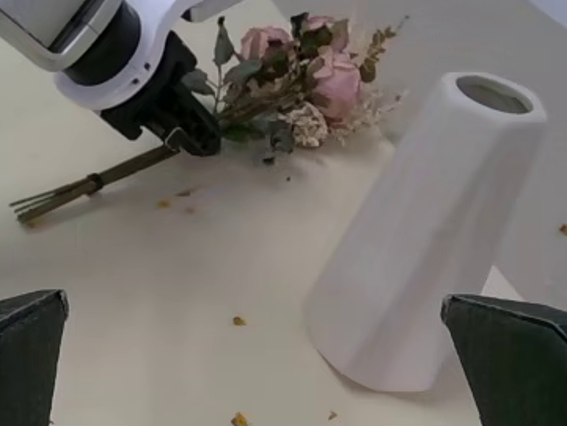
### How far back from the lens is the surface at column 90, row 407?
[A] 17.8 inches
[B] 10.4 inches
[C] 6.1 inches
B

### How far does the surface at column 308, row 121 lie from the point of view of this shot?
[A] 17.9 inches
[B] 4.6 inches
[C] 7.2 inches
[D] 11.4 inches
A

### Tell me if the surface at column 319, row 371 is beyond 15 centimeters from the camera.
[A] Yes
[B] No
A

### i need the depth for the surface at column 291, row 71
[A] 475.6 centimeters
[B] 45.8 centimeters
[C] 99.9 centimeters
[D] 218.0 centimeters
B

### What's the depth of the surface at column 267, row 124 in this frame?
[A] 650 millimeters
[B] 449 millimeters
B

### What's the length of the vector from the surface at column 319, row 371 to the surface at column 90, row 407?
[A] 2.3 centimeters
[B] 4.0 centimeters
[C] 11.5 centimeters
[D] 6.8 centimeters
C

